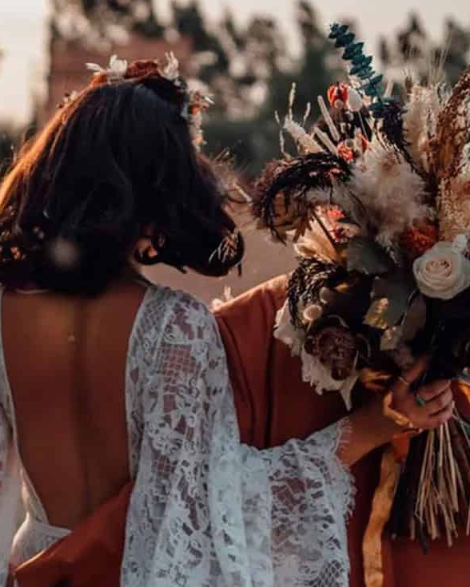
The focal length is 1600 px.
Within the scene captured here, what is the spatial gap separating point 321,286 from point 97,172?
0.39m

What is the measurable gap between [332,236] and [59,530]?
661mm

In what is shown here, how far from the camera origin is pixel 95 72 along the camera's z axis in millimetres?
2672

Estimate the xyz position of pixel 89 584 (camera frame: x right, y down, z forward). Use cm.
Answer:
(-24, 48, 261)

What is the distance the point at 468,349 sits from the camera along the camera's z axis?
98.0 inches

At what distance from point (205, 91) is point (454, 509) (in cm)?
81

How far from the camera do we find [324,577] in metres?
2.57

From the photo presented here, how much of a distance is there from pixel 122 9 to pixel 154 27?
2.05 meters

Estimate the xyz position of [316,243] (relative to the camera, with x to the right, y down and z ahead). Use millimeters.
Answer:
(132, -80, 2590)

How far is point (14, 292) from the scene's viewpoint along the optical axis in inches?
103

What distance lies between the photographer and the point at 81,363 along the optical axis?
2.56 meters

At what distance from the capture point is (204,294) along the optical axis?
1788 cm

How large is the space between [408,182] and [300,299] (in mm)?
256

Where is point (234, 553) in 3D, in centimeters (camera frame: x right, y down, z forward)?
(0, 41, 254)

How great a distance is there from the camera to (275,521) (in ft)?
8.55

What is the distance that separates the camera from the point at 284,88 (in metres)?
58.6

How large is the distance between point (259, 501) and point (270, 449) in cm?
10

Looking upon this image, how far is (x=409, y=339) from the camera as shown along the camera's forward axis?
8.25 feet
